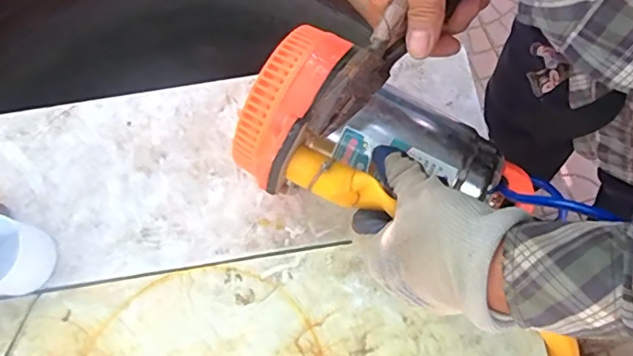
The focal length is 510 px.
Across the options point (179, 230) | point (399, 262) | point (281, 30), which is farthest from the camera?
point (281, 30)

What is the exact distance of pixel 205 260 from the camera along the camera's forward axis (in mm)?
498

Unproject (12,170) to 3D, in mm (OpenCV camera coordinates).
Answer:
(-304, -8, 550)

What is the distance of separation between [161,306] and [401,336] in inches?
8.64

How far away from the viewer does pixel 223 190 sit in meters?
0.517

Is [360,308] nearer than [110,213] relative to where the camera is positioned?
Yes

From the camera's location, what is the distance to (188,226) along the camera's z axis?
51.1cm

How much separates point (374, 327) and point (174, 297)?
0.606 feet

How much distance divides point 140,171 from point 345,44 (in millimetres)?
256

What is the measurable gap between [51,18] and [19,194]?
15.75 inches

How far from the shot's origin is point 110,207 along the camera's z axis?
527mm

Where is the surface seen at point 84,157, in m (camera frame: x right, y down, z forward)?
(-0.234, -0.022, 0.547)

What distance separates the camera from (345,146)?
0.391m

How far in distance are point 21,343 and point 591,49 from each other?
0.526m

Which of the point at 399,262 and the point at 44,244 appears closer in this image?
the point at 399,262

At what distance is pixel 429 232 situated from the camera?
0.305m

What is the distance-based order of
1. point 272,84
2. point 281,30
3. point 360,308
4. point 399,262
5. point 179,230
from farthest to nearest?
point 281,30, point 179,230, point 360,308, point 272,84, point 399,262

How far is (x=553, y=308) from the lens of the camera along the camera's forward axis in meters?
0.263

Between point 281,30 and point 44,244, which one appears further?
point 281,30

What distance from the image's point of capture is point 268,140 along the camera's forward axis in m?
0.372

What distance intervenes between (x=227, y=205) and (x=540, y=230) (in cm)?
31.8

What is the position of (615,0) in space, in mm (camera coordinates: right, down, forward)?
(161, -95, 257)

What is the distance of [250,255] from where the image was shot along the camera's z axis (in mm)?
494
